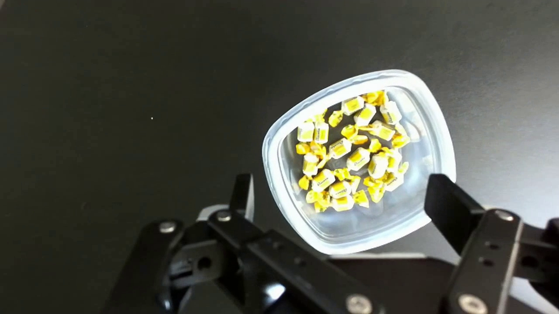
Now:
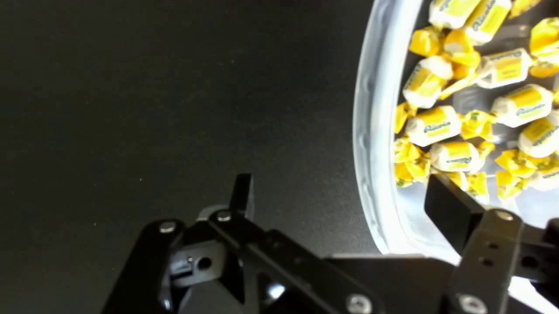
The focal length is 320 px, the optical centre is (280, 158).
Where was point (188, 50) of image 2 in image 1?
[199, 184]
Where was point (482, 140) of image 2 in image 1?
[348, 179]
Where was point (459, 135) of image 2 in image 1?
[336, 180]
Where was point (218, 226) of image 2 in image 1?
on the gripper
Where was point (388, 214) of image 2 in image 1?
[307, 232]
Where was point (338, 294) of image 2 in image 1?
on the gripper
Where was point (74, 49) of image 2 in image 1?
[149, 201]
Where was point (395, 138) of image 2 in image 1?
[308, 191]
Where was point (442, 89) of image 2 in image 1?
[317, 165]
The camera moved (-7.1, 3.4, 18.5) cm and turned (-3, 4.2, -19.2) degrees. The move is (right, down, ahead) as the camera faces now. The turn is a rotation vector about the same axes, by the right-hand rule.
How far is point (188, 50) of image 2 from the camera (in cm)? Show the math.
In image 1: (199, 184)
Lens distortion: small
Without the rotation = (199, 184) rotated by (3, -4.2, 19.2) degrees = (173, 135)
Disparity in y = 135 − 50 = 85 px
Pixels from centre = 135 − 158 = -23 px
Depth = (focal length × move down − pixels from centre × move ahead) / disparity = (320 × 3.4 − (-23) × 18.5) / 85 = (1088 − (-425.5)) / 85 = 1513.5 / 85 = 17.8 cm
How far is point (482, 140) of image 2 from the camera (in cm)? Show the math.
In image 1: (348, 179)
Lens distortion: small
Without the rotation = (348, 179) rotated by (3, -4.2, 19.2) degrees = (316, 179)
Disparity in x = 316 − 482 = -166 px
Pixels from centre = 316 − 280 = 36 px
Depth = (focal length × move right − pixels from centre × move ahead) / disparity = (320 × (-7.1) − 36 × 18.5) / (-166) = (-2272 − 666) / (-166) = -2938 / (-166) = 17.7 cm
